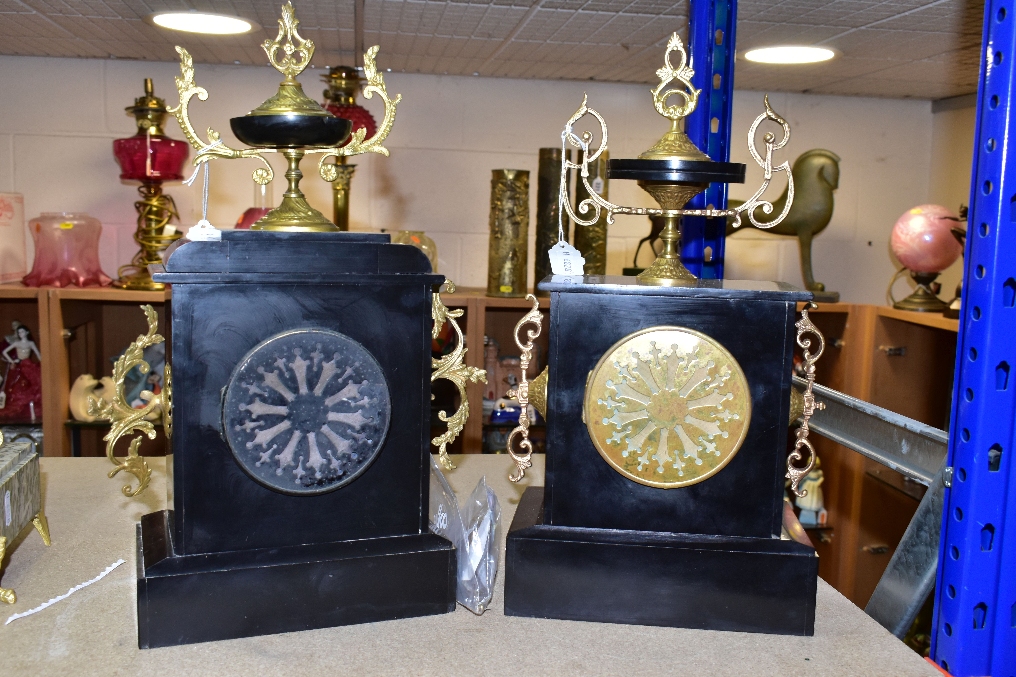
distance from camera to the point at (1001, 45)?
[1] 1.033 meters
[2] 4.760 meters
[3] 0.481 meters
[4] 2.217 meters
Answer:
[1]
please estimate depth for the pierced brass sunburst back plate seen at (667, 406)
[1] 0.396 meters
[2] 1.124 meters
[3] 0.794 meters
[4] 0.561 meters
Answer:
[2]
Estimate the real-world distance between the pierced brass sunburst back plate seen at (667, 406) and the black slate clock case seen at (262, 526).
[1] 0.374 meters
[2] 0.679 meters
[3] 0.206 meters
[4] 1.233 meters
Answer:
[1]
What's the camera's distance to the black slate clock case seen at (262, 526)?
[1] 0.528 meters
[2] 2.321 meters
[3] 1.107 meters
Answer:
[3]
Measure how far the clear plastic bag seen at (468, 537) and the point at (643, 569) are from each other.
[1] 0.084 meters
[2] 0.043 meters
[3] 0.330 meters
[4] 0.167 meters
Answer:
[4]
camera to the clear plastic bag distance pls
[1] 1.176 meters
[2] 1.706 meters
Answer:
[1]
